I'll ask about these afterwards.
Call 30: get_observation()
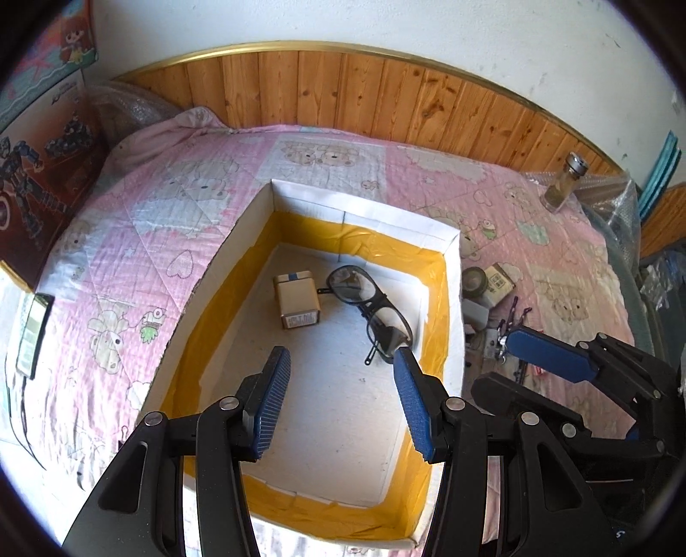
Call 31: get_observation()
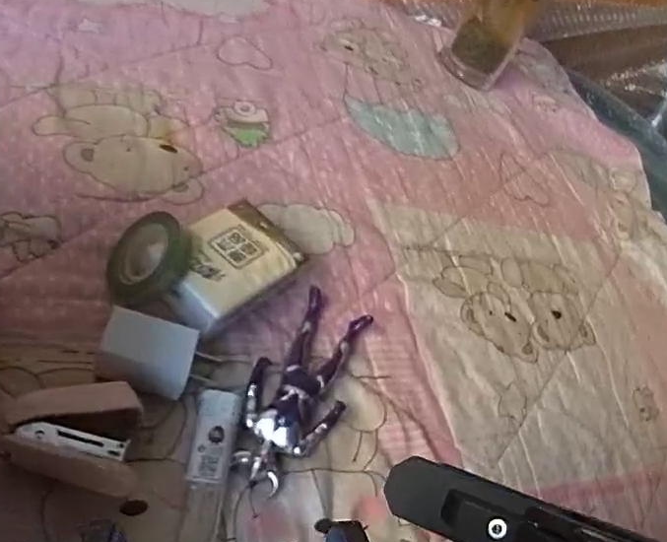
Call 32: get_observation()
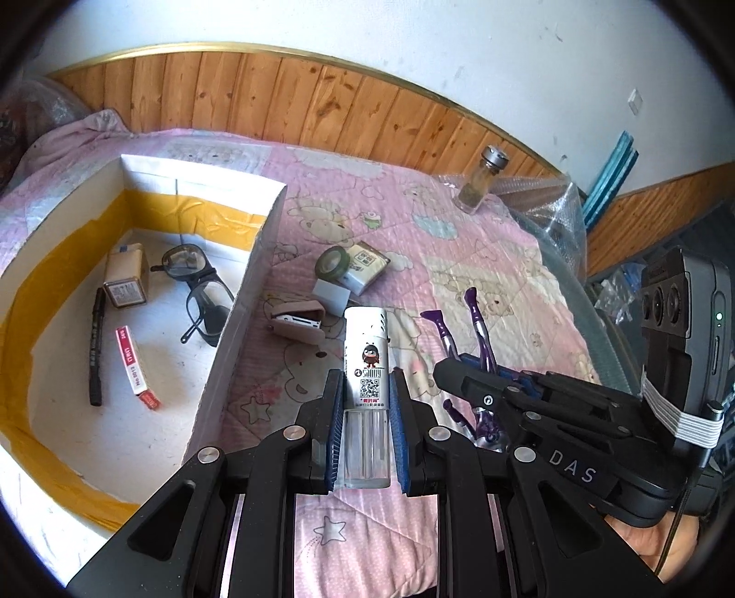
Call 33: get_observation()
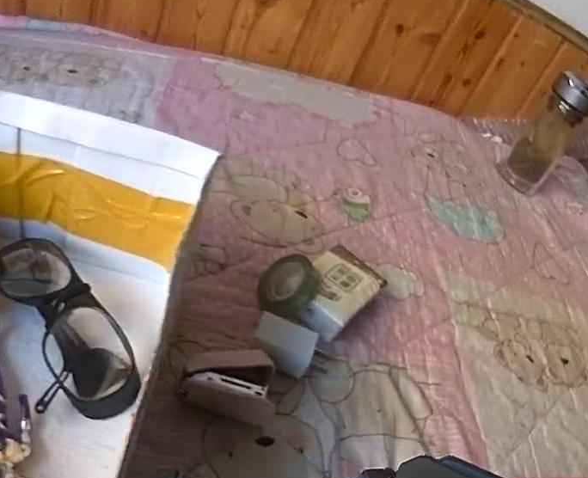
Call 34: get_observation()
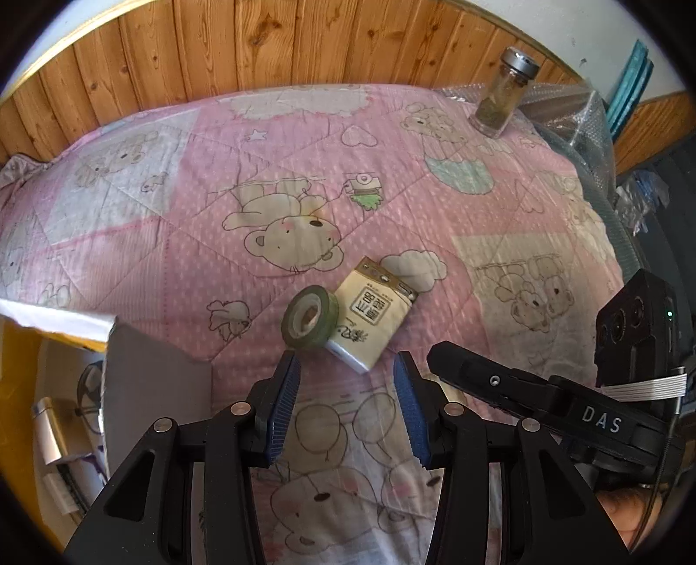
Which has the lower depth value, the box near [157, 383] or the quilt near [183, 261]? box
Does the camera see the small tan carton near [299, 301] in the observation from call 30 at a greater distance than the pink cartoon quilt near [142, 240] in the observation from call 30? nope
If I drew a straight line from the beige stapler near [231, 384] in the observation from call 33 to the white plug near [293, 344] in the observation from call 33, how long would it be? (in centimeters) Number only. 5.6
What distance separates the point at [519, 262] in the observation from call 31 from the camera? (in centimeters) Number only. 46.0
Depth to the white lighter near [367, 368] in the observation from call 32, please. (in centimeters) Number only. 11.7
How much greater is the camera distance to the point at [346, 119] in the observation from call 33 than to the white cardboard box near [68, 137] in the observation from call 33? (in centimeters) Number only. 36.3
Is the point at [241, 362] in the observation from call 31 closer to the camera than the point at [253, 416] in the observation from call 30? nope
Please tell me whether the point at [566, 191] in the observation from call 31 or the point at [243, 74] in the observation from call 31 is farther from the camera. point at [566, 191] in the observation from call 31
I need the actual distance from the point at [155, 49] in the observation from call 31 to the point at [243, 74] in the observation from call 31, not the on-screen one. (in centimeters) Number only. 7.2
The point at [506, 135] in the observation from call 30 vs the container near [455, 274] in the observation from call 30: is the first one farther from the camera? yep
